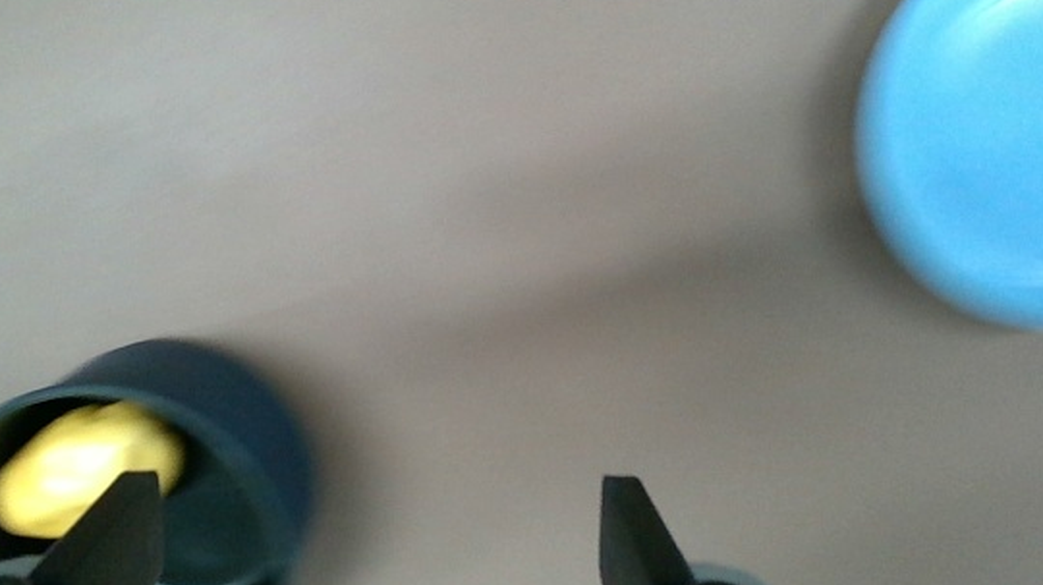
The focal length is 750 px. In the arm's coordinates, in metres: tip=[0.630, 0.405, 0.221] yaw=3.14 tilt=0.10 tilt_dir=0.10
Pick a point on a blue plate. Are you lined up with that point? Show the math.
Blue plate: at (955, 107)
Spot straight below the gripper: (455, 280)
Error right in the image ≈ 0.238 m
Error up in the image ≈ 0.085 m
Image right, in the arm's axes = (cos(yaw), sin(yaw)) = (cos(3.14), sin(3.14)) = (-1.000, 0.002)
Image up, in the arm's axes = (-sin(yaw), cos(yaw)) = (-0.002, -1.000)
Move = error right · image right + error up · image up = 0.238 · (-1.000, 0.002) + 0.085 · (-0.002, -1.000) = (-0.238, -0.085) m
Goal = tip + move = (0.630, 0.405) + (-0.238, -0.085) = (0.392, 0.320) m
Distance to move = √((-0.238)² + (-0.085)²) = 0.253 m
Lined up (within 0.02 m)? 0.253 ≥ 0.02, so no
